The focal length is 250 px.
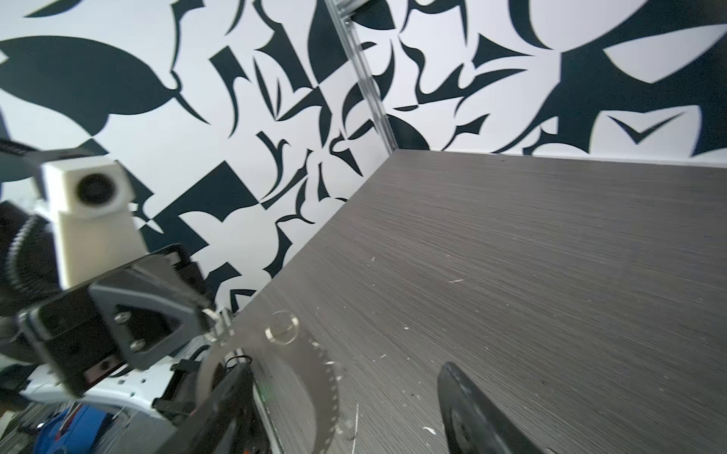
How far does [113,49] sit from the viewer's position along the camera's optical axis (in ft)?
1.579

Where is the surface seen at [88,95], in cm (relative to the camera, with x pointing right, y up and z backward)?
(-48.5, 23.9, -47.8)

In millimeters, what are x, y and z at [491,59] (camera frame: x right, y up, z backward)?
(299, 329, -524)

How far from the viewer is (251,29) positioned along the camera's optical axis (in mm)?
602

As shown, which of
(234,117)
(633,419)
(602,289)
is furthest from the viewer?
(234,117)

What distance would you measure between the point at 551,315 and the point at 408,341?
201 mm

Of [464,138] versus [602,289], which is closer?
[602,289]

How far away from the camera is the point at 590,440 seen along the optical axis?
258 millimetres

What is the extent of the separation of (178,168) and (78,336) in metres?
0.517

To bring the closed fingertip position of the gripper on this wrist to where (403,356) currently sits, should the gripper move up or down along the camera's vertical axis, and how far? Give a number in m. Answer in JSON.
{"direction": "down", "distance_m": 0.138}

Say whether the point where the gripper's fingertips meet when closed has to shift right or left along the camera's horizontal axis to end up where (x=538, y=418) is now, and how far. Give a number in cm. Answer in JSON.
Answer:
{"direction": "right", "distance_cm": 21.7}

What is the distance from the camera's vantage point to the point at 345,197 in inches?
34.61

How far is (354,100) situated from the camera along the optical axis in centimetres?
80.5

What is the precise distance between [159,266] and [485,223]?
20.27 inches

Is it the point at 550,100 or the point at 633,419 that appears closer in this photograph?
the point at 633,419

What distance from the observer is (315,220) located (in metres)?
0.834

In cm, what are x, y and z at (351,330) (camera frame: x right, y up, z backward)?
(0.8, -17.7, -47.9)

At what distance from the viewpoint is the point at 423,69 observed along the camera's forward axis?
2.114 feet

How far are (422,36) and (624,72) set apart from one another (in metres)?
0.378

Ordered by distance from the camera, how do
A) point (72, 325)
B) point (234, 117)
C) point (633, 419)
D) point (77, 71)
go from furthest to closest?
1. point (234, 117)
2. point (77, 71)
3. point (633, 419)
4. point (72, 325)

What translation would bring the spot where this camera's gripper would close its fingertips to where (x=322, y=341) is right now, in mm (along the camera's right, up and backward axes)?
(-47, -153, -400)

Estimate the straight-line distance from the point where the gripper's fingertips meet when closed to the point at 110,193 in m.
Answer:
0.191

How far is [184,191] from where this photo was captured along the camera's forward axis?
0.607 metres

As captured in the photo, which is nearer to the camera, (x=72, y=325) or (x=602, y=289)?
(x=72, y=325)

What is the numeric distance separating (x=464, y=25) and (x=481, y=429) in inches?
26.12

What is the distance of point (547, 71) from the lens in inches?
18.54

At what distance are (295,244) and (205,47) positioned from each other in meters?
0.514
